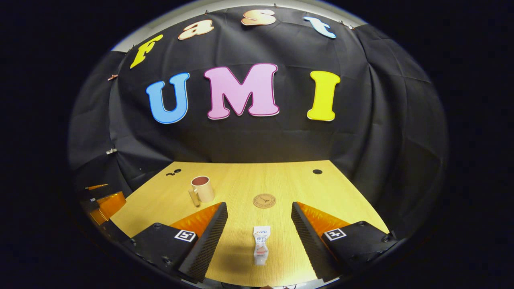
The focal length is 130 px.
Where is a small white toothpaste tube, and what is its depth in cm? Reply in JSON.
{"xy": [261, 245], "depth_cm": 25.4}
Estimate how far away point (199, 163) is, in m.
0.815
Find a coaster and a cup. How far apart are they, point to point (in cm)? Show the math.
Coaster: at (264, 201), depth ≈ 46.1 cm
Cup: at (202, 190), depth ≈ 42.5 cm
Gap across the image ≈ 23.6 cm
Depth gap = 46.1 − 42.5 = 3.6 cm
Distance = √(gap across the image² + depth gap²) = √(23.6² + 3.6²) = 23.9 cm
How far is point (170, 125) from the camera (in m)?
0.652
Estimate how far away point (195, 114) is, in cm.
62.2
